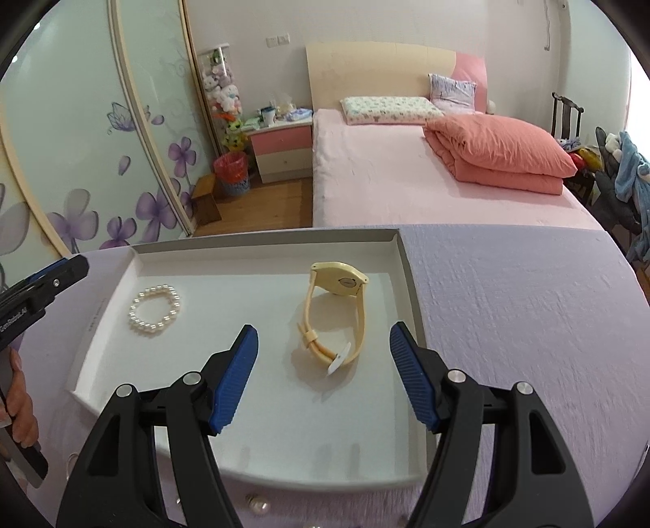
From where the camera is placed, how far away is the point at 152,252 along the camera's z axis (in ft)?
0.858

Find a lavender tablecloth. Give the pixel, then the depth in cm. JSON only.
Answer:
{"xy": [528, 325], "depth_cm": 17.4}

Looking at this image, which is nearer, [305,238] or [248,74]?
[305,238]

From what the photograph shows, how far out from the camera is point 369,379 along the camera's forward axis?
0.167 meters

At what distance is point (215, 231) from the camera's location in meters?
1.523

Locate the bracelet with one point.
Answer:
(154, 310)

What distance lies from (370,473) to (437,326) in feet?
0.423

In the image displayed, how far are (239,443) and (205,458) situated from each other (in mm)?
131

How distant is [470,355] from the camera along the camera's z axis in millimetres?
169

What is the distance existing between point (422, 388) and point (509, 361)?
0.155 m

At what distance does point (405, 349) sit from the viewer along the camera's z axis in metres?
0.093

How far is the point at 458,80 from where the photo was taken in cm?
138.0

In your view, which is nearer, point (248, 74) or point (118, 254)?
point (118, 254)

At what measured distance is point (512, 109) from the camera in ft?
4.984

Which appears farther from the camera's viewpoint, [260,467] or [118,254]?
[118,254]

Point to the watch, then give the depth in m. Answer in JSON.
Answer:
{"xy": [335, 317], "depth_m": 0.207}

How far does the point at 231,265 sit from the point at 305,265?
0.080 m

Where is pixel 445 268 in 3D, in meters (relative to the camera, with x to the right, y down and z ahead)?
(0.121, 0.005, 0.232)

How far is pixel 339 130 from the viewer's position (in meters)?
1.325

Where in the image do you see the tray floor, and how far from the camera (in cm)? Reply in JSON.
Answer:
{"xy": [260, 406], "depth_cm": 15.9}

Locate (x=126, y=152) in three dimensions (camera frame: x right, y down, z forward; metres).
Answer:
(-1.011, -0.566, 0.882)
